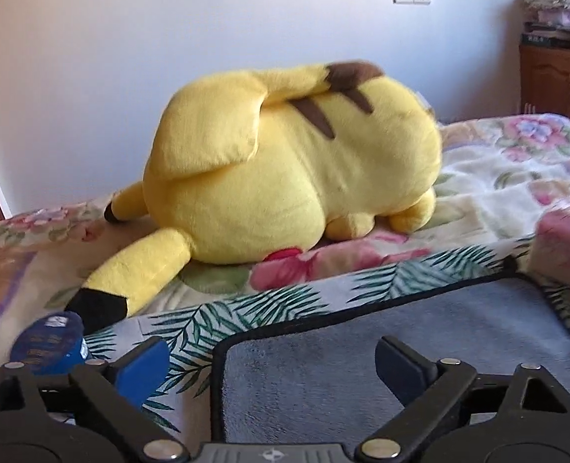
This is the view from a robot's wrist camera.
**Question:** How far off is the spot at pixel 376,252 from whoever took this picture in inches? Digits only.
**Answer:** 17

**Question:** Estimate depth: the spot at pixel 16,84. (in inches) Digits only.
**Answer:** 45

**Question:** What's the 3D distance the spot at pixel 382,294 to the spot at pixel 16,84 in inches? Digits only.
**Answer:** 63

**Question:** Which is at a greater distance from the camera, the spot at pixel 514,417 or the spot at pixel 382,294?
**Answer:** spot at pixel 382,294

**Question:** Could you estimate how far the spot at pixel 5,12 is from the camera in inches? Digits only.
**Answer:** 38

**Question:** Work out how far the spot at pixel 514,417 is from the spot at pixel 490,324. (in inches) Digits only.
**Answer:** 9

**Question:** How much more distant from the viewpoint is the spot at pixel 490,324 than the spot at pixel 133,430 in inches? Digits only.
**Answer:** 8

